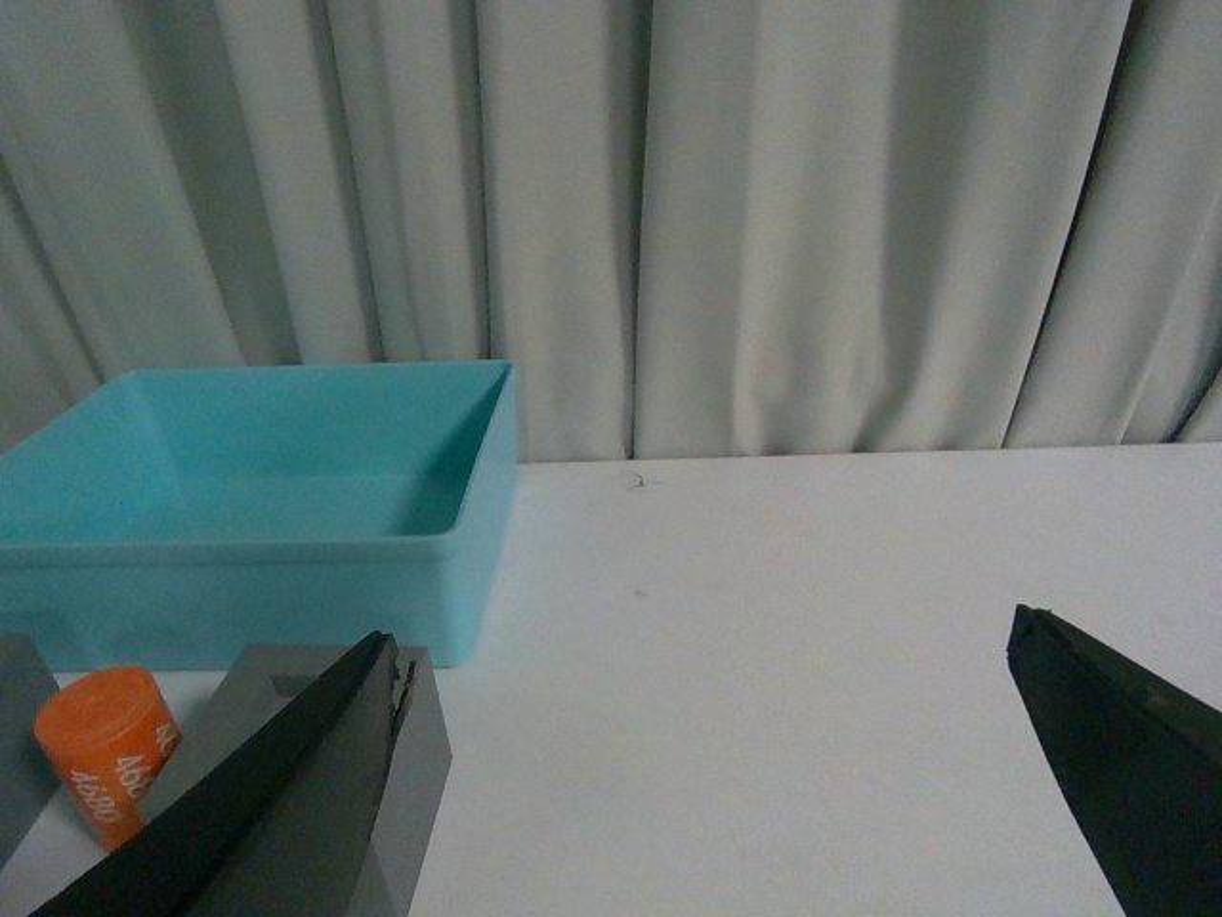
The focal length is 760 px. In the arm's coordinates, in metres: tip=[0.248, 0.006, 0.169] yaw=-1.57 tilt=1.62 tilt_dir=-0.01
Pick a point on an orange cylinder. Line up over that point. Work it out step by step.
Orange cylinder: pixel (107, 747)
Going straight down, the gripper lands: below the picture
Offset right in the picture ≈ -0.226 m
Offset up in the picture ≈ 0.149 m
Picture right, in the arm's axes = (cos(yaw), sin(yaw)) = (cos(-1.57), sin(-1.57)) = (0.001, -1.000)
Picture up, in the arm's axes = (-sin(yaw), cos(yaw)) = (1.000, 0.001)
Move = offset right * picture right + offset up * picture up = -0.226 * (0.001, -1.000) + 0.149 * (1.000, 0.001) = (0.149, 0.226) m
New position = tip + move = (0.248, 0.006) + (0.149, 0.226) = (0.397, 0.232) m
Distance to move = sqrt(0.149^2 + 0.226^2) = 0.271 m
Lined up to begin with (within 0.02 m)? 0.271 >= 0.02, so no
